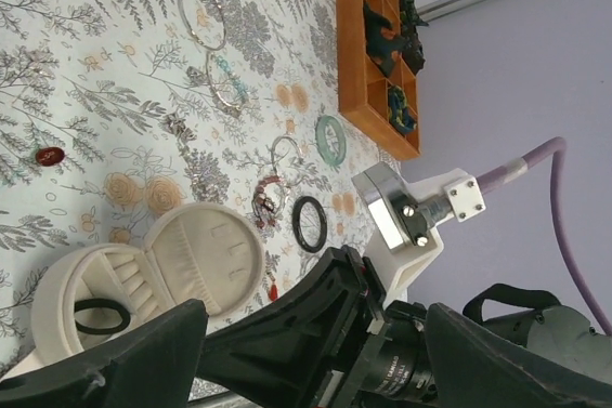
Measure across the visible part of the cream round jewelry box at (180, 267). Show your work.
Actual size ≈ 17.1 cm
Opposite edges: (33, 305), (262, 247)
Apparent size = sqrt((262 - 33)^2 + (305 - 247)^2) = 236 px
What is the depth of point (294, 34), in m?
0.580
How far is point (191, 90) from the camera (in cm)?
41.1
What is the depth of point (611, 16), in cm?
76.9
